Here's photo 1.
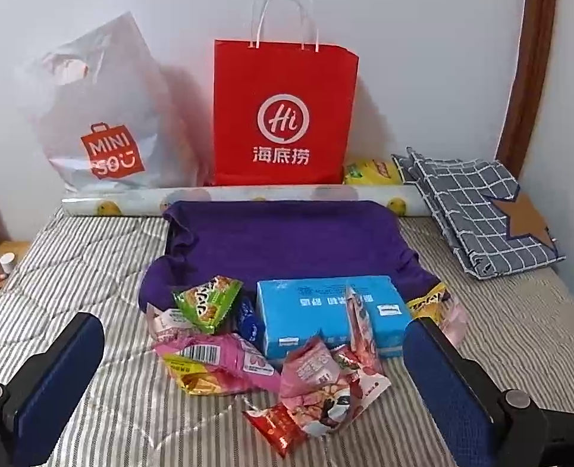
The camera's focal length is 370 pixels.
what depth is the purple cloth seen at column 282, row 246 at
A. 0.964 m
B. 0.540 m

B

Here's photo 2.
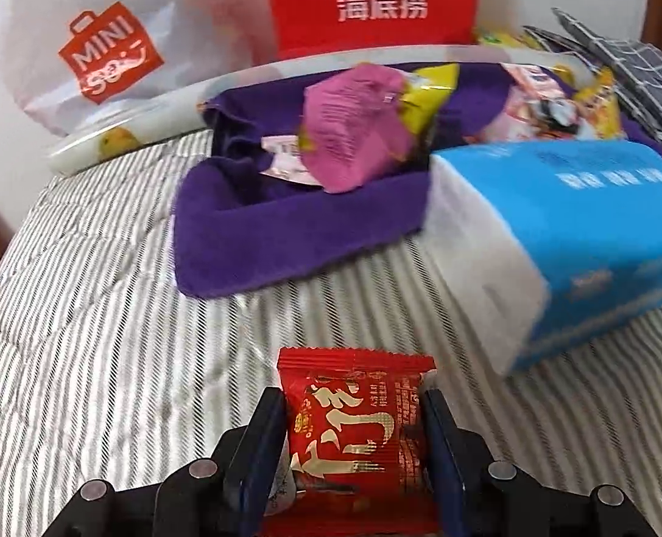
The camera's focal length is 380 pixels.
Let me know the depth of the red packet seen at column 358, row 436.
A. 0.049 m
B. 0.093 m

B

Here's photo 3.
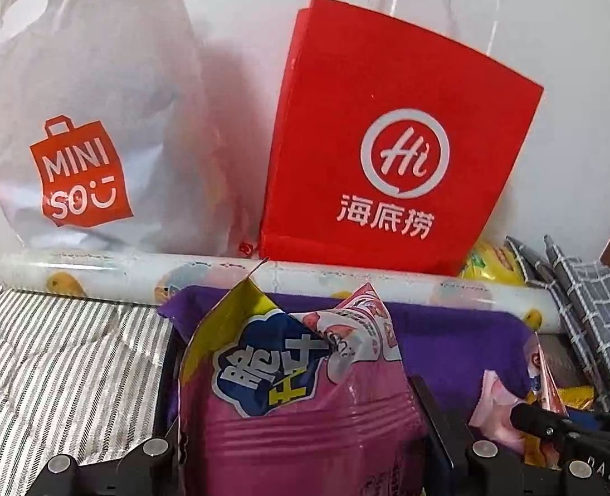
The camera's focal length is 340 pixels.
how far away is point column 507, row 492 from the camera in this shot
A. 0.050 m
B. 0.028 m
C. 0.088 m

A

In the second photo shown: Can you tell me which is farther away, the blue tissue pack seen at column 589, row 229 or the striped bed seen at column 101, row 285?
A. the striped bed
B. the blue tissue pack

A

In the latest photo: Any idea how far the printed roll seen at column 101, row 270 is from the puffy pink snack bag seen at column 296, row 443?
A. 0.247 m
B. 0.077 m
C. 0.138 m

A

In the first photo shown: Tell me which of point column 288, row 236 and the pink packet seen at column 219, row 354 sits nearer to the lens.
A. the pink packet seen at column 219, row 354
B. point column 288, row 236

A

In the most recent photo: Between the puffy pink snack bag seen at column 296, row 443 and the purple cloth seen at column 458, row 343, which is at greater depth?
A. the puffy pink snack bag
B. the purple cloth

B

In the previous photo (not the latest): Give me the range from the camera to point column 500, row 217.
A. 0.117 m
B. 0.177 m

A

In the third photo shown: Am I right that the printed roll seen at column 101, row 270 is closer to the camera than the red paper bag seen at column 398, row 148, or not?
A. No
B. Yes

B

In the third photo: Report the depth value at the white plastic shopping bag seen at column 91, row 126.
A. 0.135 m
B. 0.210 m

B

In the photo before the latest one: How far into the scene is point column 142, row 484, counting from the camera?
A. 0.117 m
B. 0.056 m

A

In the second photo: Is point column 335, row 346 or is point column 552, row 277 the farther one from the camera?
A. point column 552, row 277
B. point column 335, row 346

B

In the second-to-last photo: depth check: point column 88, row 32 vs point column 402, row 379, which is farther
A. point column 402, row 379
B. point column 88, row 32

B

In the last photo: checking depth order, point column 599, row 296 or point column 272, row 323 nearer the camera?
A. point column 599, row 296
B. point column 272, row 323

B

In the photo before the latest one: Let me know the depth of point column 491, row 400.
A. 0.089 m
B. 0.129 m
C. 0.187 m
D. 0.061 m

B

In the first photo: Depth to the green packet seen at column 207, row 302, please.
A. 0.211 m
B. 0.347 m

B

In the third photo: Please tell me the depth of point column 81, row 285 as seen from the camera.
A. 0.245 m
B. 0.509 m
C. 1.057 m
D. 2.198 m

A

